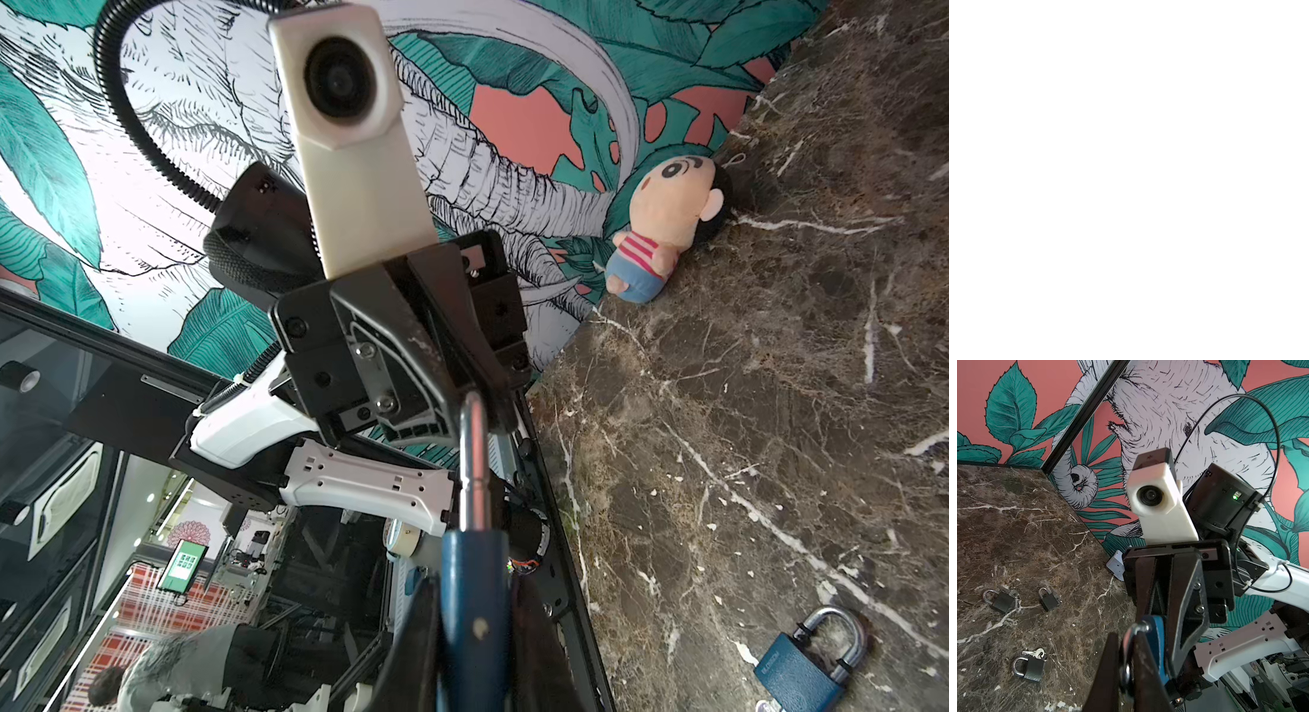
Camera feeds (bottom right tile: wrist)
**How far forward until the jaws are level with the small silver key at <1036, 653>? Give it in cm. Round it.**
Roughly 17 centimetres.

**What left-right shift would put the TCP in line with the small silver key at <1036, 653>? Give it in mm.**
Left by 160 millimetres.

